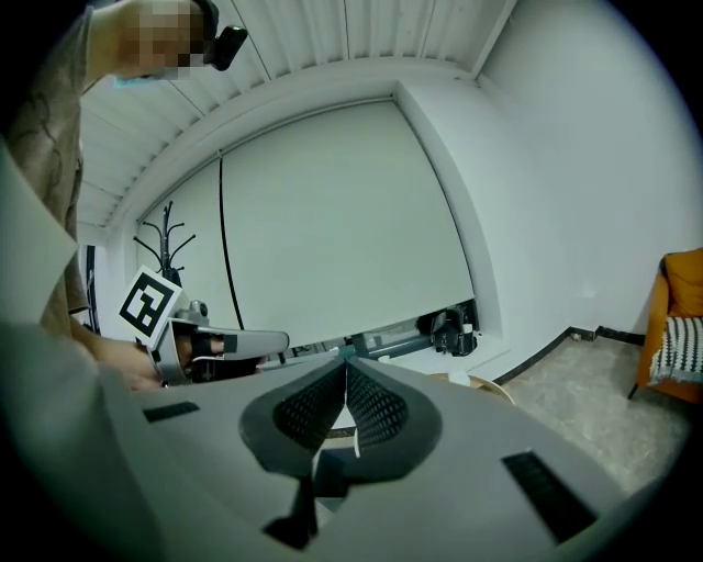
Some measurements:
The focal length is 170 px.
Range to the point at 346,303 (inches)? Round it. About 42 inches from the camera.
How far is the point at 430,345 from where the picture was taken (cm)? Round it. 113 centimetres, roughly.
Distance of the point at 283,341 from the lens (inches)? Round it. That's 7 inches.
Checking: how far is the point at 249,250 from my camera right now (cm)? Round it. The point at 249,250 sits about 111 centimetres away.
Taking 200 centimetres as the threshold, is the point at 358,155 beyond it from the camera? no
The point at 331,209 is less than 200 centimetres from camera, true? yes
